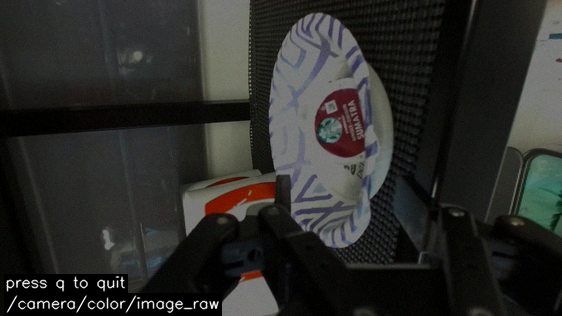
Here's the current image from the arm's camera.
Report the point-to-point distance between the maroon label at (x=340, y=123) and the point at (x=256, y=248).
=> 0.092 m
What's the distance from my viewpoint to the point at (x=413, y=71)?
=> 0.171 m
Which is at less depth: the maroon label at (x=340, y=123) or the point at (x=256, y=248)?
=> the point at (x=256, y=248)
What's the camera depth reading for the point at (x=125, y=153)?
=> 0.416 m
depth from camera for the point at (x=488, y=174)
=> 0.180 m
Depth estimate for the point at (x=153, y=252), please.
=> 0.482 m
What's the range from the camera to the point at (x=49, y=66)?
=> 0.353 m
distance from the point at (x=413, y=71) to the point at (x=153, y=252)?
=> 0.447 m
